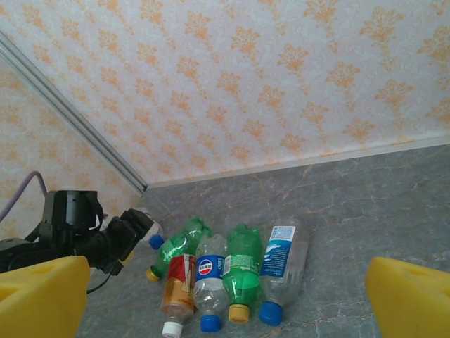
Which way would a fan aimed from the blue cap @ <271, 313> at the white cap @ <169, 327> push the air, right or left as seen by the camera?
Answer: left
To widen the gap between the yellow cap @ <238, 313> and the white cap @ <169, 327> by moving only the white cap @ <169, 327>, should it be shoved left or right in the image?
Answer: left
